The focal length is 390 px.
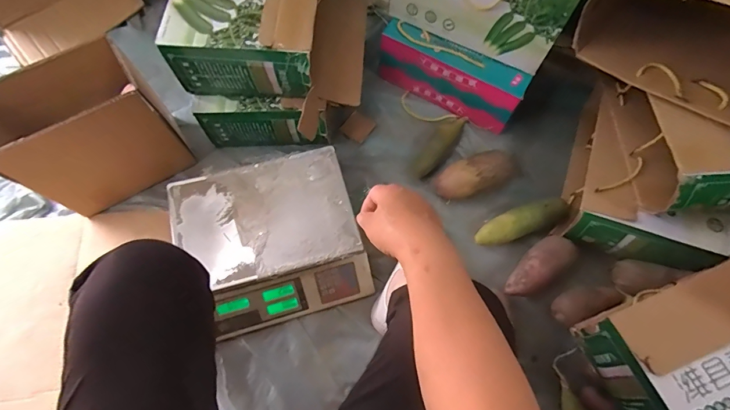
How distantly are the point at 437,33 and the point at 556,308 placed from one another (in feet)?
2.05

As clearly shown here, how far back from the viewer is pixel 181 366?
0.44 meters

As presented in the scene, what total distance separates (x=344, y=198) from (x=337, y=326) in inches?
9.94

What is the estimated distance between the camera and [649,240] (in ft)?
2.37

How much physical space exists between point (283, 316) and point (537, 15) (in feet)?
2.44

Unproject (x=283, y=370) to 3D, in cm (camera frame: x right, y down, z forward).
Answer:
(-15.5, 31.6, 73.9)

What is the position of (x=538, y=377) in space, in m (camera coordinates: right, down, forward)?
(0.331, 0.330, 0.737)

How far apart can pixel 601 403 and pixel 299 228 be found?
0.64 m

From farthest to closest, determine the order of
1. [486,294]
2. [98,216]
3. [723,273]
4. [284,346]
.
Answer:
[98,216] → [284,346] → [723,273] → [486,294]

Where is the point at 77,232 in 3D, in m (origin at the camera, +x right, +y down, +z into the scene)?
(-0.609, 0.057, 0.817)

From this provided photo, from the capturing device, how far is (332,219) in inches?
28.63

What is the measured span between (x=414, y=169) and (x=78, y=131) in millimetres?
628

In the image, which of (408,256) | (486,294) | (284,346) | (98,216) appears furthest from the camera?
(98,216)

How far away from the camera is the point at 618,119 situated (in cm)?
80.2

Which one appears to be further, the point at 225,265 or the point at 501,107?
the point at 501,107

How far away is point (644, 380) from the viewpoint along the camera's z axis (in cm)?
53.2

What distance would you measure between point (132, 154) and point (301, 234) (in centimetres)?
36.9

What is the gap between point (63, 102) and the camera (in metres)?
0.71

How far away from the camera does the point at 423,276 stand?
0.32 meters

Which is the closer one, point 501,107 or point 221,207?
point 221,207

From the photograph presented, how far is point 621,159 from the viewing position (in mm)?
762

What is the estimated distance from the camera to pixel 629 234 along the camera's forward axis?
0.72m

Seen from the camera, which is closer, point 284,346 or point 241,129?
point 284,346
